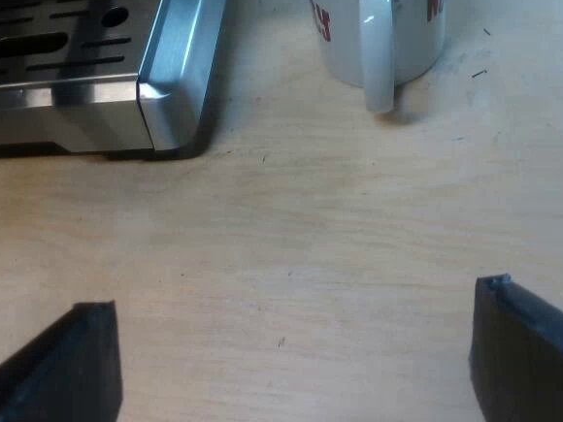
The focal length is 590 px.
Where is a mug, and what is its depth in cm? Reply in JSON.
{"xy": [380, 15], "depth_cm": 29.6}
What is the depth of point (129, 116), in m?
0.346
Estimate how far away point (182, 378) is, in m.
0.295
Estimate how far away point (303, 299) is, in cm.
30.5
